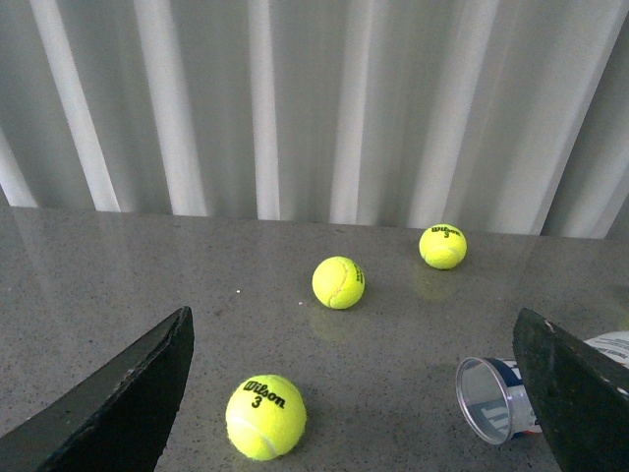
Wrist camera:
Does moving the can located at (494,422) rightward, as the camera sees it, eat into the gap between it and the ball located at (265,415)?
No
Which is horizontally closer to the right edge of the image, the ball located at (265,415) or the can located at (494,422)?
The can
